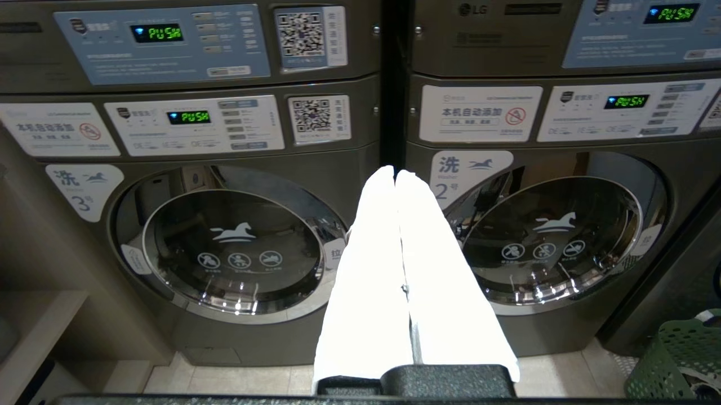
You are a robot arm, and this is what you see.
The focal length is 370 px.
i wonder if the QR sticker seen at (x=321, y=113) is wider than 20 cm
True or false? false
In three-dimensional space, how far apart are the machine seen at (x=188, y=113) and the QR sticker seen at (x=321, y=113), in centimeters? 22.3 cm
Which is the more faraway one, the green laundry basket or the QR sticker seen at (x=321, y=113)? the green laundry basket
